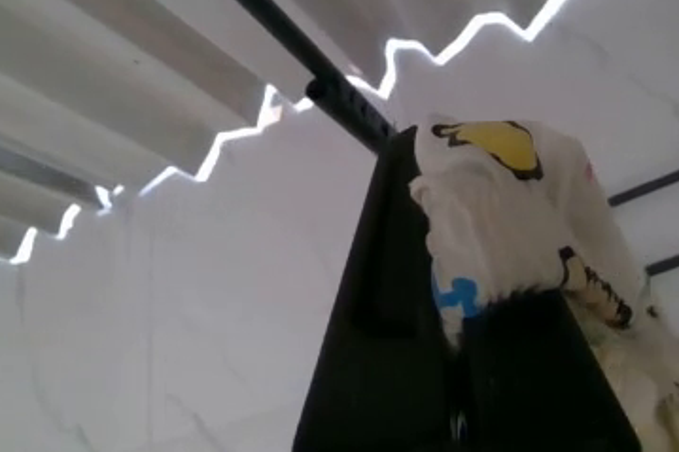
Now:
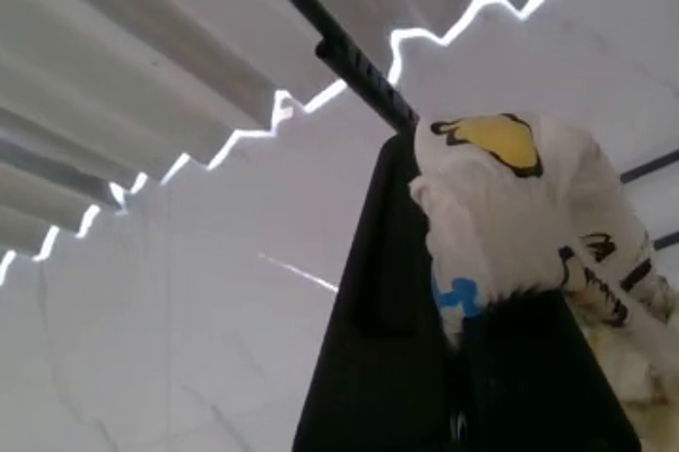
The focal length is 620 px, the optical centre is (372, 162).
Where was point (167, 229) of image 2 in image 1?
[150, 232]
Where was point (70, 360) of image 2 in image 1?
[49, 364]
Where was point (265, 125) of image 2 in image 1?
[253, 123]
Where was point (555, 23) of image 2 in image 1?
[557, 40]
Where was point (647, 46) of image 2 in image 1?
[648, 60]
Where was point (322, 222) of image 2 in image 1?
[310, 230]
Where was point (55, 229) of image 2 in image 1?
[33, 231]
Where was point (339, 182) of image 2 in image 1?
[328, 189]
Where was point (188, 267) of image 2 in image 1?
[171, 272]
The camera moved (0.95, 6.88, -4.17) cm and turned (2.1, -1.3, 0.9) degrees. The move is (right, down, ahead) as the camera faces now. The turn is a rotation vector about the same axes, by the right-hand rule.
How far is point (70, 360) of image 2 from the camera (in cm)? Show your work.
Same point in image 1: (49, 364)
Lens distortion: small
Corrected for the turn = (49, 364) rotated by (-2.1, 1.3, -0.9) degrees = (66, 392)
Disparity in y = 392 - 360 = 32 px
Pixels from centre = 392 - 162 = 230 px
Depth = (focal length * move down - pixels from centre * move ahead) / disparity = (620 * 6.88 - 230 * (-4.17)) / 32 = (4265.6 - (-959.1)) / 32 = 5224.7 / 32 = 163.3 cm
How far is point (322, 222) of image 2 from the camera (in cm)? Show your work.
Same point in image 1: (310, 230)
Lens distortion: small
Corrected for the turn = (310, 230) rotated by (-2.1, 1.3, -0.9) degrees = (325, 254)
Disparity in y = 254 - 222 = 32 px
Pixels from centre = 254 - 162 = 92 px
Depth = (focal length * move down - pixels from centre * move ahead) / disparity = (620 * 6.88 - 92 * (-4.17)) / 32 = (4265.6 - (-383.64)) / 32 = 4649.24 / 32 = 145.3 cm
